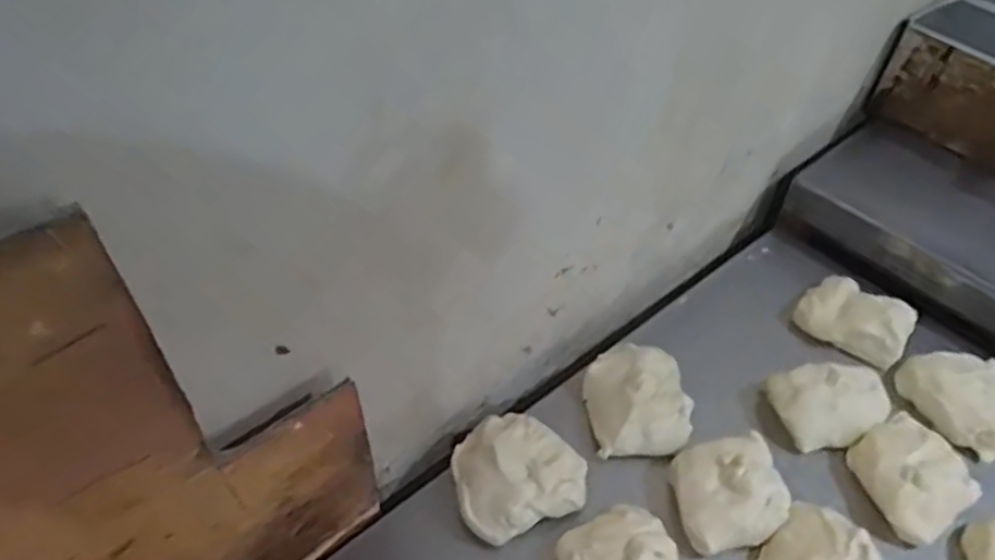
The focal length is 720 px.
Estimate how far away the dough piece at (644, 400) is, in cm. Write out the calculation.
Edges: (629, 342), (629, 456)
Actual size ≈ 12.6 cm
Size in the image = 456 − 342 = 114 px
Distance from the camera = focal length × actual size ÷ size in the image = 720 × 12.6 ÷ 114 = 79.6 cm
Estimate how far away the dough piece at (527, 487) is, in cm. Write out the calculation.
Edges: (450, 469), (587, 469)
Actual size ≈ 14.1 cm
Size in the image = 587 − 450 = 137 px
Distance from the camera = focal length × actual size ÷ size in the image = 720 × 14.1 ÷ 137 = 74.1 cm
